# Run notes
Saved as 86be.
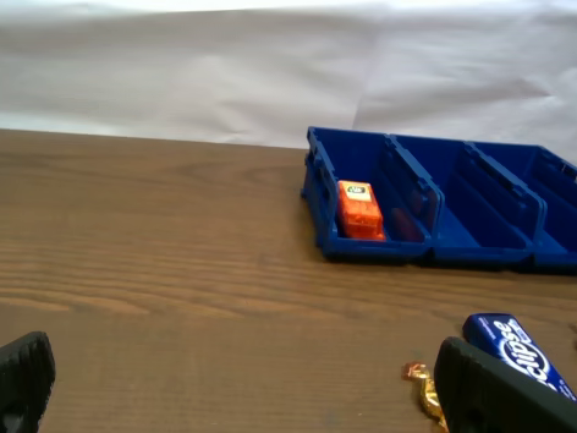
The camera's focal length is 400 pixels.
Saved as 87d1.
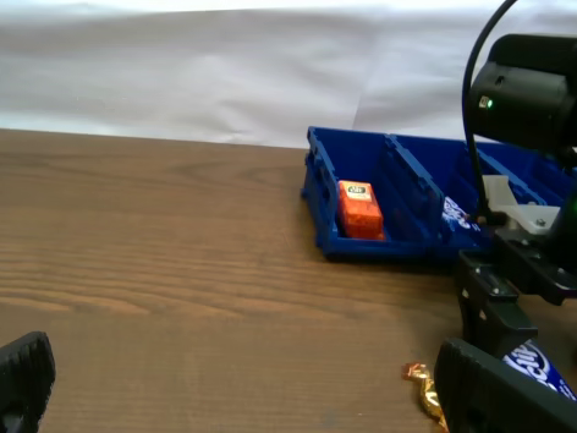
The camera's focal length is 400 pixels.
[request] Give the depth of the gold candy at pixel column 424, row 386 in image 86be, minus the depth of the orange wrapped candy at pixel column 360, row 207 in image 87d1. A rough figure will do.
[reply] -123 mm
